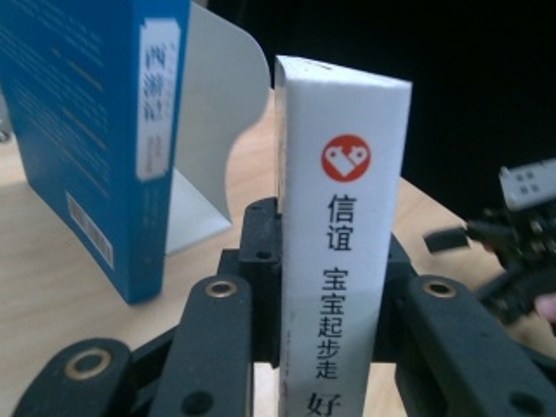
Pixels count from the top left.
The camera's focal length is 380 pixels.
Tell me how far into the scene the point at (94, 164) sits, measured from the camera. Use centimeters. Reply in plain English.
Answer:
Around 22.5 centimetres.
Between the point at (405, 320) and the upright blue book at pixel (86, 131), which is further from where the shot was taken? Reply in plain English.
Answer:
It's the upright blue book at pixel (86, 131).
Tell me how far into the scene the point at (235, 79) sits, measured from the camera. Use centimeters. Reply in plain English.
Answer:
That's 30.9 centimetres.
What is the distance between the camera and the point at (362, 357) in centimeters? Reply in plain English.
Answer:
About 7.8 centimetres from the camera.
